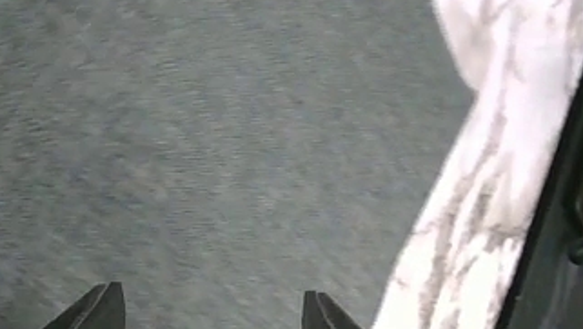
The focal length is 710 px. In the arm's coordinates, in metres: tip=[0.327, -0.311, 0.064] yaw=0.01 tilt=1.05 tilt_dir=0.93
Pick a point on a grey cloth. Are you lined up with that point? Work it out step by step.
Grey cloth: pixel (11, 44)
Going straight down, the gripper lands at: (87, 278)
Error right in the picture ≈ -0.020 m
Error up in the picture ≈ 0.056 m
Picture right, in the arm's axes = (cos(yaw), sin(yaw)) = (cos(0.01), sin(0.01)) = (1.000, 0.010)
Picture up, in the arm's axes = (-sin(yaw), cos(yaw)) = (-0.010, 1.000)
Move = error right · picture right + error up · picture up = -0.020 · (1.000, 0.010) + 0.056 · (-0.010, 1.000) = (-0.021, 0.056) m
New position = tip + move = (0.327, -0.311) + (-0.021, 0.056) = (0.306, -0.255) m
Distance to move = √((-0.021)² + 0.056²) = 0.060 m
Lined up (within 0.02 m)? 0.060 ≥ 0.02, so no
